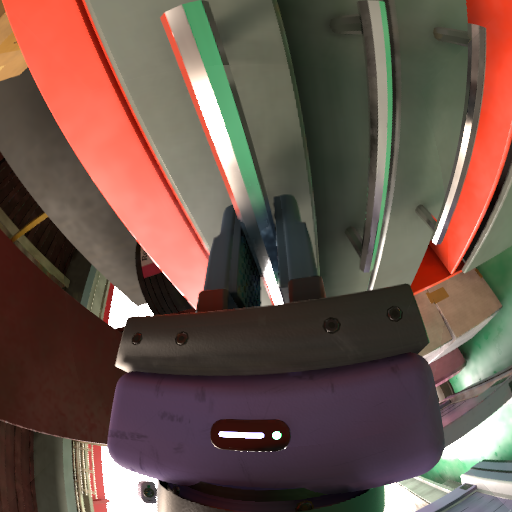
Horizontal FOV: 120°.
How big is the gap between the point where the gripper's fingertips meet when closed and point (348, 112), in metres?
0.102

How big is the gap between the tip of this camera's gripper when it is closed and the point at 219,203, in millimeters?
31

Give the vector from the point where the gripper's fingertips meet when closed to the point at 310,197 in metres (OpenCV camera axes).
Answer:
(0.028, -0.020, 0.015)

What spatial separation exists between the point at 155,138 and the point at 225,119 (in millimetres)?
57

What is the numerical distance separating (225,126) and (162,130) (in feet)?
0.176

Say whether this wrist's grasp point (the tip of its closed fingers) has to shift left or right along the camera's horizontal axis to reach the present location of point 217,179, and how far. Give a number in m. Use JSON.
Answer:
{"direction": "left", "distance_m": 0.026}

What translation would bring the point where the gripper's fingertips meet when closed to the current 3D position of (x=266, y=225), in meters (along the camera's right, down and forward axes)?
(-0.001, 0.003, -0.033)

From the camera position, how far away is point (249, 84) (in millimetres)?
91

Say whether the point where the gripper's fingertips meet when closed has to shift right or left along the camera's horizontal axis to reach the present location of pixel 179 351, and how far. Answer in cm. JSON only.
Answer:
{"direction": "left", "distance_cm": 2.8}

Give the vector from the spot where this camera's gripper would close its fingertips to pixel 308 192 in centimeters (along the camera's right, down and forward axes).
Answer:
(2.6, -2.3, 1.2)

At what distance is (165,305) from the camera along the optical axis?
103.5 cm

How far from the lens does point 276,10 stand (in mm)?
66

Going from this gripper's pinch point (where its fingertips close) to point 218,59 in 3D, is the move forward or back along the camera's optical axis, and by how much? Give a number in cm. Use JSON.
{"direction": "back", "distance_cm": 8.0}

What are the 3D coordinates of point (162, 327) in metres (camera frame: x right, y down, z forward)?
(-0.030, 0.023, 0.072)

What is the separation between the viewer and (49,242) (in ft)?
11.364

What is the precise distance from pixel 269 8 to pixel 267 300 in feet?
0.698

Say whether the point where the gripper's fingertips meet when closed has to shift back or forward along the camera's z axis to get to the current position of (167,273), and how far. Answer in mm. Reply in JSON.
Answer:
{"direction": "forward", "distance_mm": 113}

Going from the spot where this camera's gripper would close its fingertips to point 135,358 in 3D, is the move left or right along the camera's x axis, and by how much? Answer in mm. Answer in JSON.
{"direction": "left", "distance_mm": 44}

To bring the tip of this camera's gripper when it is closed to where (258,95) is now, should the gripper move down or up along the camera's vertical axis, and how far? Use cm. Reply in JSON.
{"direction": "up", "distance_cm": 5.8}

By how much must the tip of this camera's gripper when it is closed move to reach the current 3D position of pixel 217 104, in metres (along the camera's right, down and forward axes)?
(-0.016, -0.027, -0.071)
